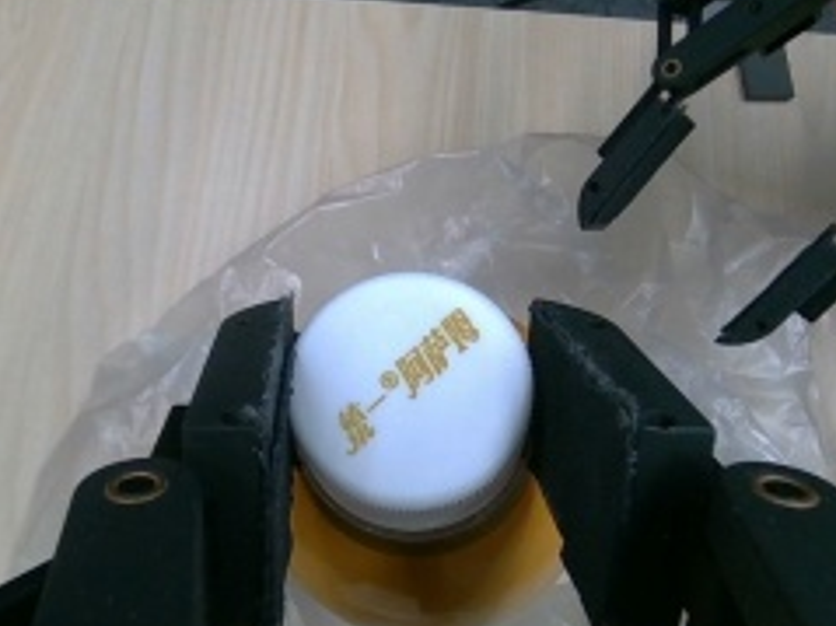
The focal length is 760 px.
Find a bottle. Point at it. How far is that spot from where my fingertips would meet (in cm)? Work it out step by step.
Where the fingertips would meet: pixel (411, 365), depth ≈ 11.4 cm
Bottle: pixel (424, 533), depth ≈ 9.6 cm
Forward = object depth − fingertip depth = 9.6 − 11.4 = -1.8 cm
Right of the fingertips ≈ 0.0 cm
Down from the fingertips ≈ 2.0 cm
Distance = √(forward² + right² + down²) = √((-1.8)² + 0.0² + 2.0²) = 2.7 cm
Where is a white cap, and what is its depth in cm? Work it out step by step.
Position in the image: (411, 403)
Edges: (411, 274), (411, 536)
Size in the image = 536 − 274 = 262 px
Real size ≈ 3.5 cm
Depth = focal length × real size ÷ size in the image = 760 × 3.5 ÷ 262 = 10.2 cm
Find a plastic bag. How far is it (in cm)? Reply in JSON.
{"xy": [662, 257], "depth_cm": 28.4}
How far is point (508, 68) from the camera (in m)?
0.34
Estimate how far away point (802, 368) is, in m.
0.28
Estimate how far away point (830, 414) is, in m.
0.28
